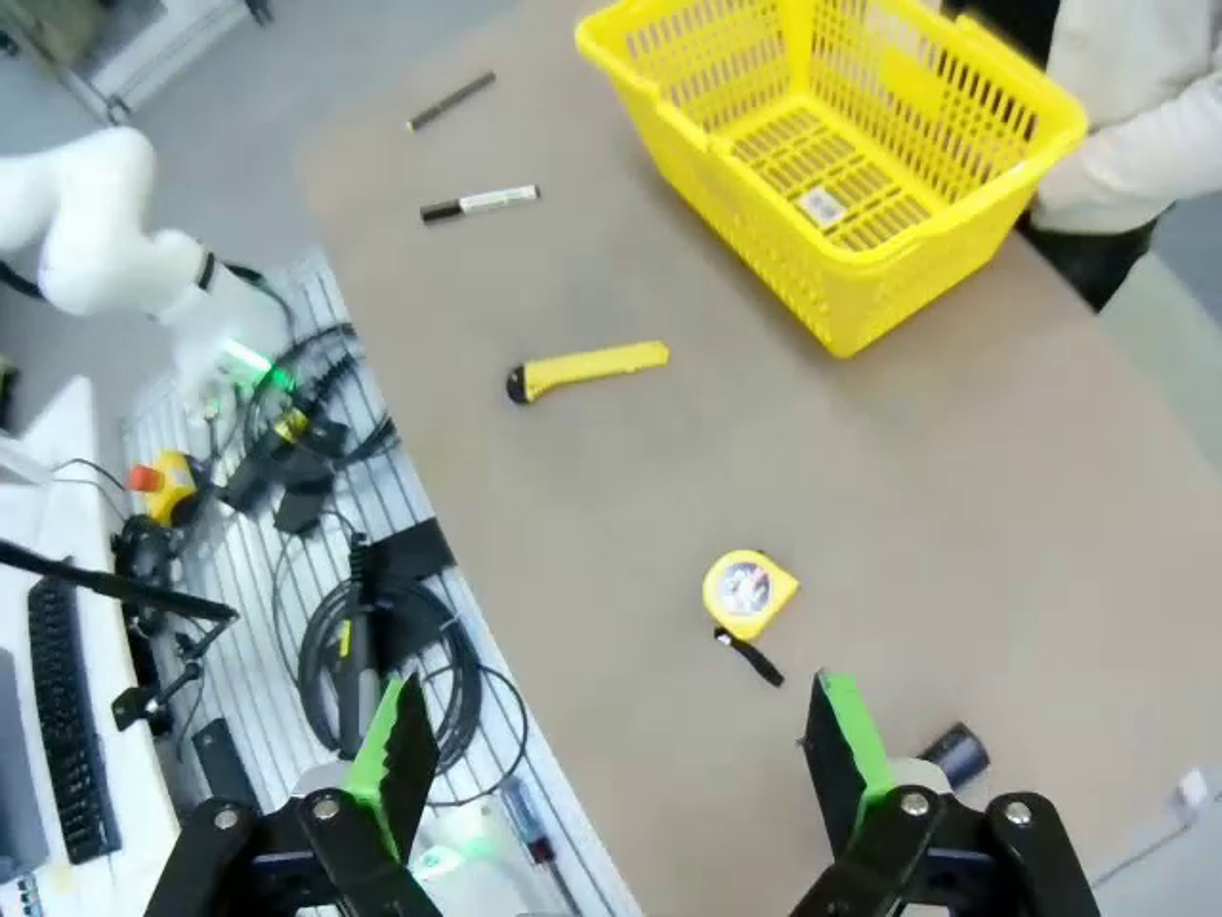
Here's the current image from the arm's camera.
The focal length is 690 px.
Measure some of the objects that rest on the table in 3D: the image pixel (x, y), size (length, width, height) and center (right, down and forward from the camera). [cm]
black cylindrical object: [959, 753], [3.4, 3.3, 5.4], [23.5, 20.2, 40.2] cm

